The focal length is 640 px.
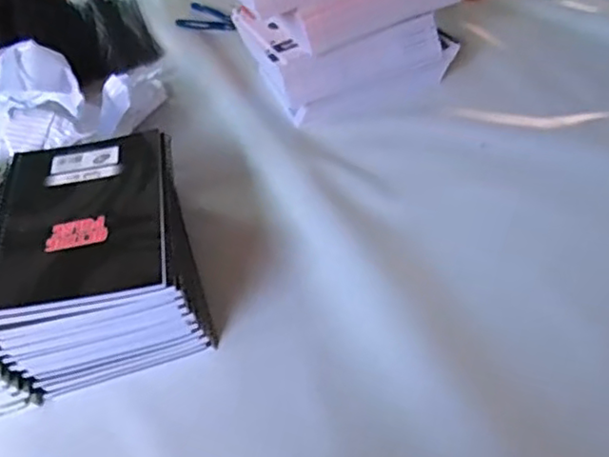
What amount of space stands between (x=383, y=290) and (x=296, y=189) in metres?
0.159

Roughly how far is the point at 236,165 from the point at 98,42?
15.07 inches

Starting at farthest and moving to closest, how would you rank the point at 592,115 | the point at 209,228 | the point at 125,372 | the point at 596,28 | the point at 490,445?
the point at 596,28
the point at 592,115
the point at 209,228
the point at 125,372
the point at 490,445

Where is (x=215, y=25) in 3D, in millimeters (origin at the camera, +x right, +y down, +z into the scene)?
(-136, -311, 951)

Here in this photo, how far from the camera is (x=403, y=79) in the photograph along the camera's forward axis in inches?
30.06

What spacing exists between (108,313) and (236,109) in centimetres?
39.1

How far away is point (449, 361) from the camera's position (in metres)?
0.542

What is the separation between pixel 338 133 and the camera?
0.768 meters

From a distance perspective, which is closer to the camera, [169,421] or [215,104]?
[169,421]

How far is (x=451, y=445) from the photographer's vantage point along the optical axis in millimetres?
501

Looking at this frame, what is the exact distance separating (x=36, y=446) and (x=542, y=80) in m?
0.700

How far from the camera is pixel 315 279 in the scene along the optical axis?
0.610m

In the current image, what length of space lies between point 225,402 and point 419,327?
178 millimetres

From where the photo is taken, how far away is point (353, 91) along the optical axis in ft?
2.424

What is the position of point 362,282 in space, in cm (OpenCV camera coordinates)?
(5.3, 4.9, 60.5)

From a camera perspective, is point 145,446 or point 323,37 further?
point 323,37

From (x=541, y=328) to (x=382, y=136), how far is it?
30.6 centimetres

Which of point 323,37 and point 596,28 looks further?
point 596,28

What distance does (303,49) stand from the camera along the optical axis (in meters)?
0.695

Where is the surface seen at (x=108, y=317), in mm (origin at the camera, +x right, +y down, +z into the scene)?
(-156, 70, 498)

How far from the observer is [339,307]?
1.933 feet

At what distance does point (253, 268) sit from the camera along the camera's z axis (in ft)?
2.051

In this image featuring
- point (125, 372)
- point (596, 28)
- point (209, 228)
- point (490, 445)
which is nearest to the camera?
point (490, 445)
